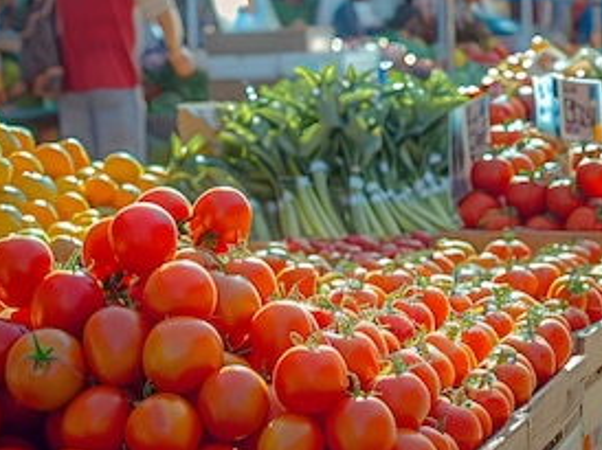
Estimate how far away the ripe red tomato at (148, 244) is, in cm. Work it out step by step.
Endpoints: (144, 202), (144, 277)
True size ~ 12.7 cm
Apparent size = 277 - 202 = 75 px
Focal length ~ 1470 px
Distance = focal length * true size / apparent size = 1470 * 12.7 / 75 = 248.9 cm
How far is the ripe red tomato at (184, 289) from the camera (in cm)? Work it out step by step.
Endpoints: (141, 291), (217, 291)
True size ~ 12.4 cm
Apparent size = 217 - 141 = 76 px
Distance = focal length * true size / apparent size = 1470 * 12.4 / 76 = 239.8 cm
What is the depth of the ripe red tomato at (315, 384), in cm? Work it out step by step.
Endpoints: (271, 379), (350, 379)
True size ~ 12.5 cm
Apparent size = 350 - 271 = 79 px
Distance = focal length * true size / apparent size = 1470 * 12.5 / 79 = 232.6 cm
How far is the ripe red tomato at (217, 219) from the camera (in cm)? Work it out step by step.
Endpoints: (221, 186), (221, 253)
True size ~ 12.5 cm
Apparent size = 253 - 186 = 67 px
Distance = focal length * true size / apparent size = 1470 * 12.5 / 67 = 274.3 cm
